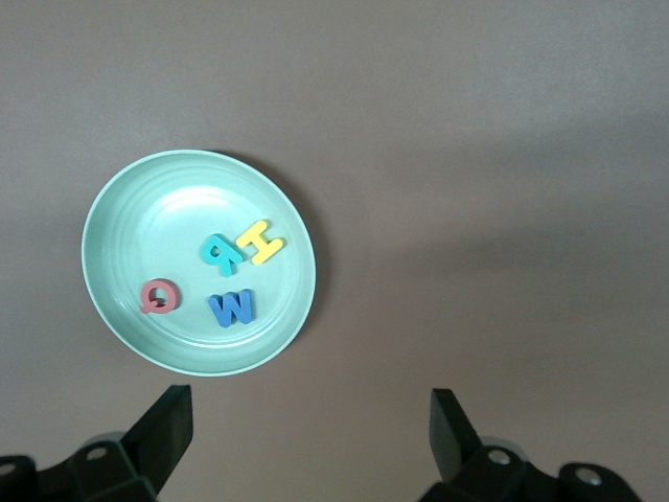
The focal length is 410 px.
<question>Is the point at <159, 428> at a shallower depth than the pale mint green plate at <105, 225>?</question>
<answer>Yes</answer>
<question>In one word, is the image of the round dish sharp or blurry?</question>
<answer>Sharp</answer>
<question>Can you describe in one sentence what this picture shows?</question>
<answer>A mint green plate holding four colorful letter shapes sits on a plain grayish surface, with two black gripper fingers at the bottom edge.</answer>
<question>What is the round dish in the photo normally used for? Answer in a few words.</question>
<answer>Serving food</answer>
